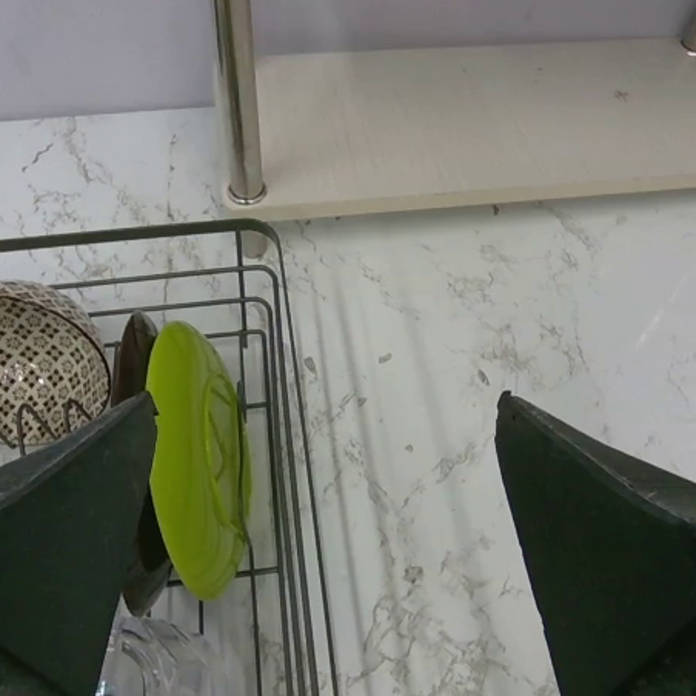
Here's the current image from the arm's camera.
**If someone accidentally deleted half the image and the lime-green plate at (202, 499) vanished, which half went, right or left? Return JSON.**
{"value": "left"}

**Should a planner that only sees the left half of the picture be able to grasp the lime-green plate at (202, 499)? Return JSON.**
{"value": "yes"}

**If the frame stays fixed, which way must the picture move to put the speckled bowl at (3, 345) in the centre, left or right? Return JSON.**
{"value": "right"}

